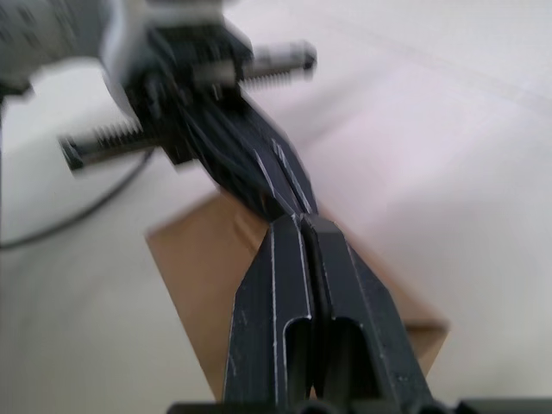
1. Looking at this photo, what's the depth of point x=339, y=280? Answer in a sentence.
It's 2.6 in away.
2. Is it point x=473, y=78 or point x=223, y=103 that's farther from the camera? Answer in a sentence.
Point x=473, y=78 is the farther one.
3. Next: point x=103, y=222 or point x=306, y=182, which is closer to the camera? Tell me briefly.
Going with point x=306, y=182.
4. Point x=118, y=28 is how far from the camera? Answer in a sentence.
That's 5.1 in.
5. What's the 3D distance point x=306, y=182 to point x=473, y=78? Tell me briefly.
8.6 in
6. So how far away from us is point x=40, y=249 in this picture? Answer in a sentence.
That's 9.4 in.
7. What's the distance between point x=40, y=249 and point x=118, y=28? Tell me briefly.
Roughly 7.2 in in a straight line.
